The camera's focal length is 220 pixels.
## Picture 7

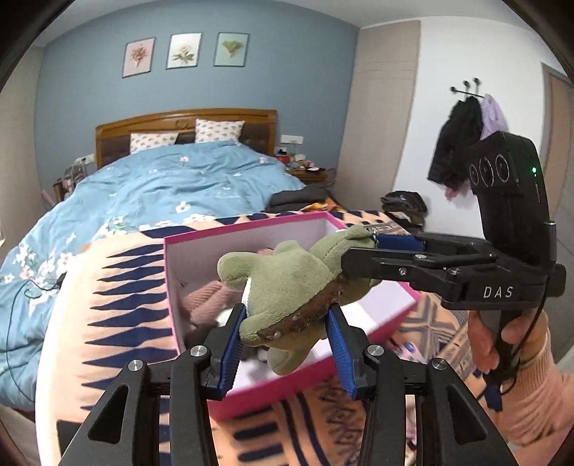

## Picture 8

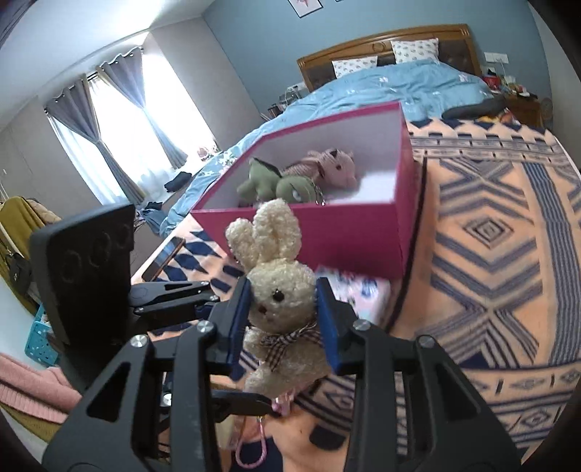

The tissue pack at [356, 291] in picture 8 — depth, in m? 0.178m.
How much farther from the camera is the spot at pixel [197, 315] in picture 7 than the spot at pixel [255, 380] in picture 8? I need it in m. 0.168m.
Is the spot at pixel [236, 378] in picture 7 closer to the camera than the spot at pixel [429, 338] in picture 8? No.
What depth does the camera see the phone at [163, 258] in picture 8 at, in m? 0.490m.
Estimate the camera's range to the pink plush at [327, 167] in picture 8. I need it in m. 0.335m.
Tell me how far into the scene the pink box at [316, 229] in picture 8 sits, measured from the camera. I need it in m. 0.207m.
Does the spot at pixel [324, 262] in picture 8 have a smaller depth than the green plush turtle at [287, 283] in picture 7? No.
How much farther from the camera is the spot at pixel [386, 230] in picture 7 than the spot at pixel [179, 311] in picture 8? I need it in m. 0.484m.
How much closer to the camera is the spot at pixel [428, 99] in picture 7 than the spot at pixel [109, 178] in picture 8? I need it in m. 0.661m.
